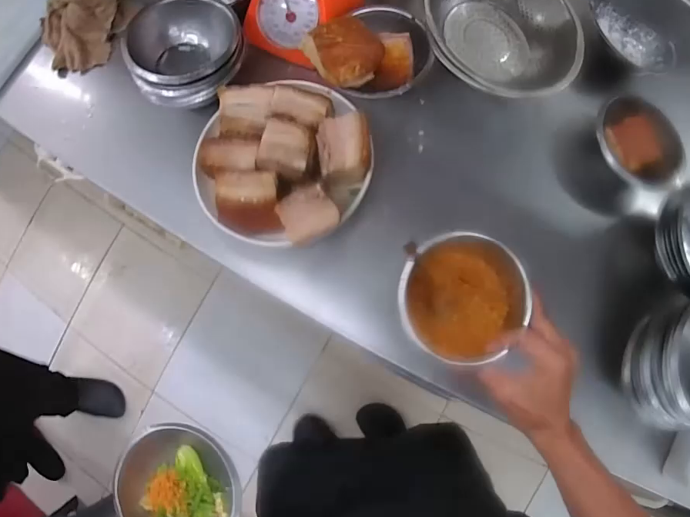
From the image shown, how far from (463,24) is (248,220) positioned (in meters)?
0.41

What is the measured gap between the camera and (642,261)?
601 mm

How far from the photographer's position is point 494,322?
17.77 inches

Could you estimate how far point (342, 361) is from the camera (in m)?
1.24

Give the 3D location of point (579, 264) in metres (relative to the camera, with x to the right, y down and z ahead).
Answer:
(0.311, 0.007, 0.574)

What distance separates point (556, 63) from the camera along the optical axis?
60.0 centimetres

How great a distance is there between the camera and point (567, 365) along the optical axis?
37.4 cm

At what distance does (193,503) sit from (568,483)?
1.256ft

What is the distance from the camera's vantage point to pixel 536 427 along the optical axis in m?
0.37

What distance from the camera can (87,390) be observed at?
1.28 meters

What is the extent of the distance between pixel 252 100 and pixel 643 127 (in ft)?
1.76

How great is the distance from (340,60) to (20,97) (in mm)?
597

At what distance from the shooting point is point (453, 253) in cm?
48.7

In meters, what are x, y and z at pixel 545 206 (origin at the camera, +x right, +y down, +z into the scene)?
(0.269, -0.071, 0.594)

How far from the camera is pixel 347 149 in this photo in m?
0.52

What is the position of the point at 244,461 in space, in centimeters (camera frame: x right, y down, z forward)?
(-30.4, 59.3, 128.0)
